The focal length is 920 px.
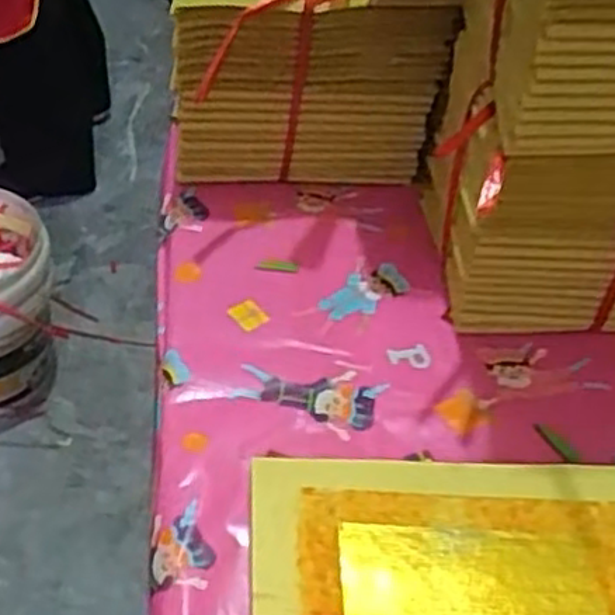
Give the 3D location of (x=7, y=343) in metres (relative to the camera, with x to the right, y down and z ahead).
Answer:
(-0.427, 0.051, 1.273)

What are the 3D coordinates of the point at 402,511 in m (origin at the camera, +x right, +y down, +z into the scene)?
(0.041, 0.092, 0.426)

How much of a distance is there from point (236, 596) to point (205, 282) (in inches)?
7.88

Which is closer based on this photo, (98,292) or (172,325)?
(172,325)

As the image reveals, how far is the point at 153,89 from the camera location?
1.939 m

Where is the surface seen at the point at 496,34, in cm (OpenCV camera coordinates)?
(8.8, -13.0, 45.7)

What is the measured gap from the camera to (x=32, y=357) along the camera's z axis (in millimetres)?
1331

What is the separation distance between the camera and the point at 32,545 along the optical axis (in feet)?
4.096

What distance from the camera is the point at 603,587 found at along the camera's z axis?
1.342 feet

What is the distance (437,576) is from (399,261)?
0.222 meters

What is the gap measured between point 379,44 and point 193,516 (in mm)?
291

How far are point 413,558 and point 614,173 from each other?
0.201 meters

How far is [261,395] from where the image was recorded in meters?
0.495

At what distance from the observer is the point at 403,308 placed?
1.815ft

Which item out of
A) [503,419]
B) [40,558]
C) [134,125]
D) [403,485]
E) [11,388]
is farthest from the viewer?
[134,125]

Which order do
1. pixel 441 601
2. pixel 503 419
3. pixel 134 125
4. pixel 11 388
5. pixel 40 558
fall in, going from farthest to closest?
pixel 134 125, pixel 11 388, pixel 40 558, pixel 503 419, pixel 441 601

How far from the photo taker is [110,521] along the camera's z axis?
1.267 m

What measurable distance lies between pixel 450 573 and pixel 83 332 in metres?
1.198

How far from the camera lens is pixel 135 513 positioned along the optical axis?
1.284m

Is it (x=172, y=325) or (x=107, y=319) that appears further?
(x=107, y=319)

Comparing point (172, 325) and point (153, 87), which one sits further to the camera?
point (153, 87)

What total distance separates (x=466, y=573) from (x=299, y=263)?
0.228m

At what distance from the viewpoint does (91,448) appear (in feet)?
4.524
